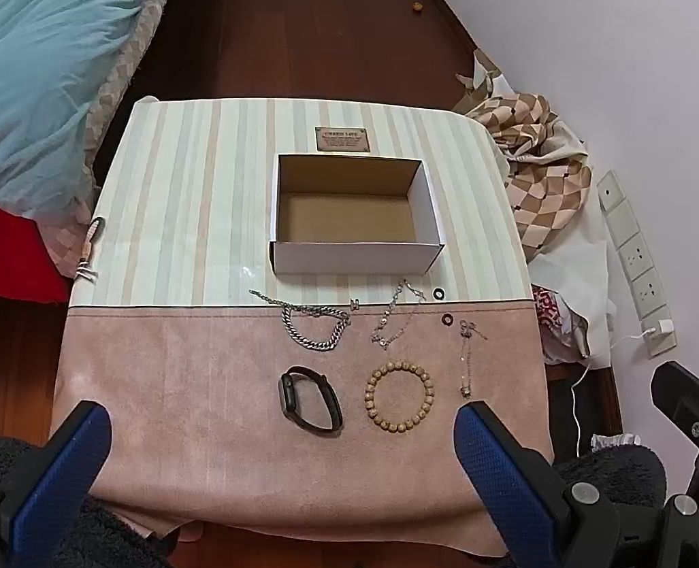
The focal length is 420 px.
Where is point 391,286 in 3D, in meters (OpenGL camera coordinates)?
(0.049, -0.003, -0.487)

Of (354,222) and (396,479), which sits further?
(354,222)

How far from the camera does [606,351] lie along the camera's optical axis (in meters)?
0.809

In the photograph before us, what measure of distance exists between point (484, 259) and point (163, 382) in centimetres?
41.2

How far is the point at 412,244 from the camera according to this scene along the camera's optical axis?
0.431 metres

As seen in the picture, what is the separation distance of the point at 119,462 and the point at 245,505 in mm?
138

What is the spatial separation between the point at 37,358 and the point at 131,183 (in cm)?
60.9

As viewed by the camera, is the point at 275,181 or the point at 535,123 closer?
the point at 275,181

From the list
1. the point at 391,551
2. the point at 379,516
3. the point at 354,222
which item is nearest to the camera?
the point at 379,516

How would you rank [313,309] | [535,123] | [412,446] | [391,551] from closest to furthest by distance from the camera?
[412,446], [313,309], [391,551], [535,123]

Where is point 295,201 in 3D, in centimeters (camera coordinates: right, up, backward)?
(-6.6, 10.3, -51.4)

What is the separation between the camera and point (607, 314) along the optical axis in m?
0.843

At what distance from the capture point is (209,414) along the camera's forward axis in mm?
393

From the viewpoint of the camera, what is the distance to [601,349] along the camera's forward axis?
800 millimetres

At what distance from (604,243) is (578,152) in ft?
0.756

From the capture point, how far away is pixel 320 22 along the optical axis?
147.3cm

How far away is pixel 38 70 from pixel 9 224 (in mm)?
237

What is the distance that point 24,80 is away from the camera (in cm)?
38.7

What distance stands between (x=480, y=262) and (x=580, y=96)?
77.4cm

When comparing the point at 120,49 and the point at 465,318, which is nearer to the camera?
the point at 465,318

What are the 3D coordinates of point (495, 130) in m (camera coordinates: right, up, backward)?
(0.368, 0.366, -0.932)

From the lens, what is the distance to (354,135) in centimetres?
58.3

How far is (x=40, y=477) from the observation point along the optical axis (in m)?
0.063
